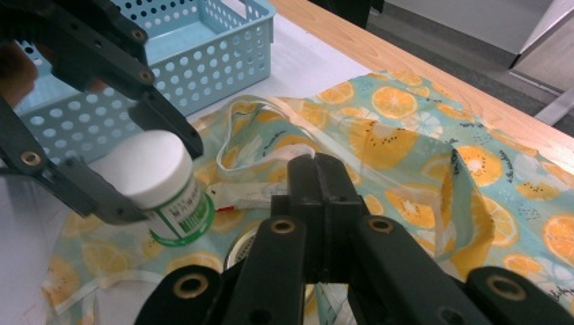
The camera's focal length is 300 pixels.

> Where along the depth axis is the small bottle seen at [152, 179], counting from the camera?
Looks like 13.2 cm.
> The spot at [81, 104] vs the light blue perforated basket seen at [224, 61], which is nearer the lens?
That's the spot at [81, 104].
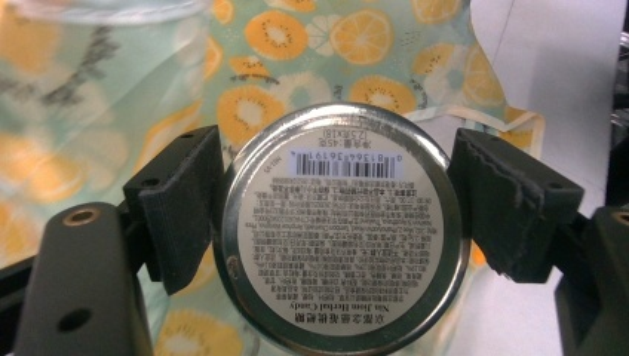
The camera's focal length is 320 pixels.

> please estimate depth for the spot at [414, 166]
About 8.3 cm.
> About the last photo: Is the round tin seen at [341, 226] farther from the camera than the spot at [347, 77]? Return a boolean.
false
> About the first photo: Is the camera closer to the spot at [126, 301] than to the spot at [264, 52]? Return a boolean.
true
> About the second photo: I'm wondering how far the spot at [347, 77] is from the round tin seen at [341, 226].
Approximately 18.4 cm.
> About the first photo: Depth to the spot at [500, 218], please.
Depth: 25.0 cm.
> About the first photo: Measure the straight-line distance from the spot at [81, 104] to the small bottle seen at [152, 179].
~18.0 cm
